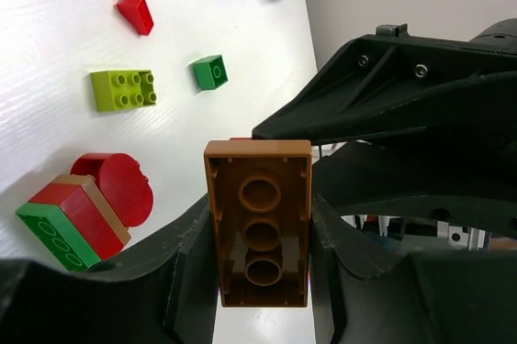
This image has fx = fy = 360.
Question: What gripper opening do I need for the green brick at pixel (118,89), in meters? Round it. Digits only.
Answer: 0.03

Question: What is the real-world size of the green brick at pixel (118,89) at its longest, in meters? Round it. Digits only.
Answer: 0.05

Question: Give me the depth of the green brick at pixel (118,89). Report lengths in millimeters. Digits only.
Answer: 284

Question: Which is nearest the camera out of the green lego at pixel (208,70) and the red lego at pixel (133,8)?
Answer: red lego

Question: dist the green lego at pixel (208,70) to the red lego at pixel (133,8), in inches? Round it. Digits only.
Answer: 4

